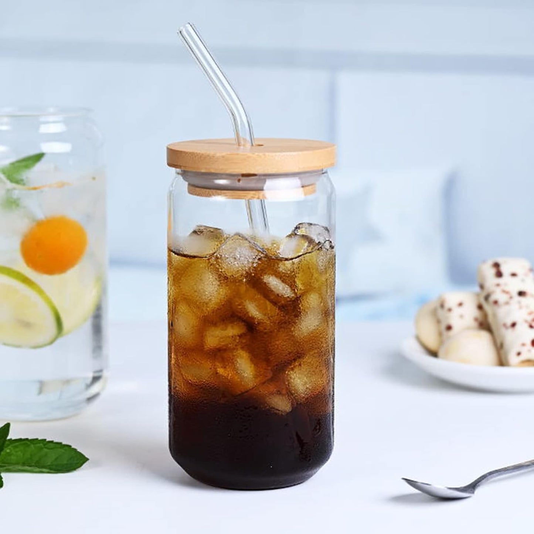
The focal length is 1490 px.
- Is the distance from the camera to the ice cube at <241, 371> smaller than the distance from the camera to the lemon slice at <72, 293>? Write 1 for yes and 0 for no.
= 1
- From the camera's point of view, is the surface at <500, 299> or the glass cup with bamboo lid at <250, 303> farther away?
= surface at <500, 299>
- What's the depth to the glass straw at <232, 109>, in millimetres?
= 645
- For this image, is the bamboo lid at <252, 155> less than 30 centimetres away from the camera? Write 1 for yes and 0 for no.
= 0
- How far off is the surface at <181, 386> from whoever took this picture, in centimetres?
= 64.1
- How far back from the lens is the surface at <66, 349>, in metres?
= 0.736
